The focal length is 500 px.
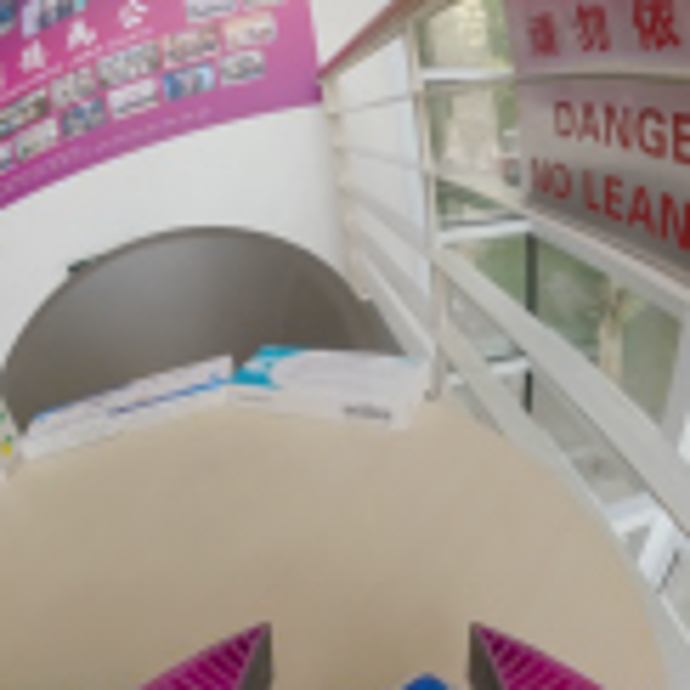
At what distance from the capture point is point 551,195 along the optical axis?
473 millimetres

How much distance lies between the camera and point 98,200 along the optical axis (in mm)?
1972

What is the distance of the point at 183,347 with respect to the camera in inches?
39.38

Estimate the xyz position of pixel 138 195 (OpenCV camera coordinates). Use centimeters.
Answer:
(-90.9, -70.3, 200.4)

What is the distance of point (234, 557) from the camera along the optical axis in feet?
0.872

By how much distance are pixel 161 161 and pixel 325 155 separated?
0.711m

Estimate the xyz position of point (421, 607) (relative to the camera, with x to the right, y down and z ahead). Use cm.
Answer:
(3.7, 12.8, 21.7)

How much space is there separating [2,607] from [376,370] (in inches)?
13.21

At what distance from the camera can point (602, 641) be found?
17.8cm

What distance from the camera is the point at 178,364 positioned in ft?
3.263

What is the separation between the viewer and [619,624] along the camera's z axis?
0.601 feet

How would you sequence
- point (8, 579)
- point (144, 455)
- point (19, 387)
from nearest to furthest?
point (8, 579)
point (144, 455)
point (19, 387)

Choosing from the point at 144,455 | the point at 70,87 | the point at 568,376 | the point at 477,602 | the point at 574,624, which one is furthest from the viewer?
the point at 70,87

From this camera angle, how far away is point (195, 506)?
1.021 feet

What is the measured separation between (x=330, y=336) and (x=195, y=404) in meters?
0.536

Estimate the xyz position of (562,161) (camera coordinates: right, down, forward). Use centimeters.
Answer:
(20.7, -19.2, 43.2)

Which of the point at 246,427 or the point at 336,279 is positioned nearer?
the point at 246,427

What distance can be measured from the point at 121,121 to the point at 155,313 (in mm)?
1377

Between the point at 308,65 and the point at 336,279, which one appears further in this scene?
the point at 308,65

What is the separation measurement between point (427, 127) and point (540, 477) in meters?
0.757

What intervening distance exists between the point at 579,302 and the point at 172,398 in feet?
7.025

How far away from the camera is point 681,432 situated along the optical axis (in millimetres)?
1241

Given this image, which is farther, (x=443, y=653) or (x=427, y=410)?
(x=427, y=410)
